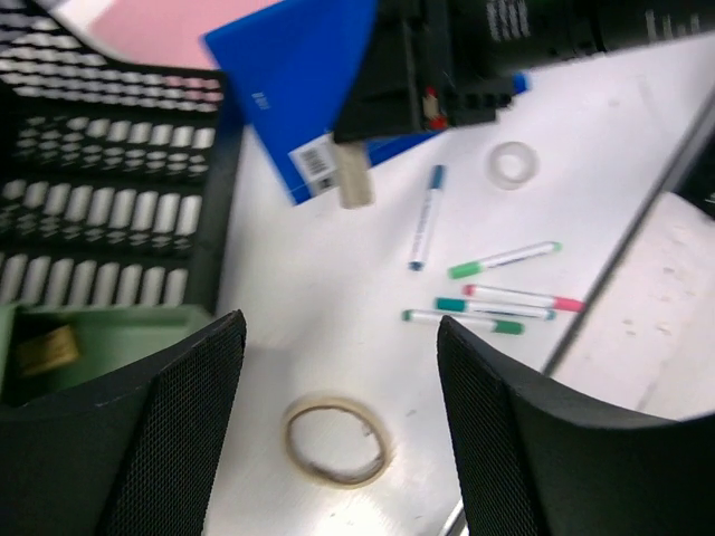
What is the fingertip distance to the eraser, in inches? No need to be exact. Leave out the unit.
6
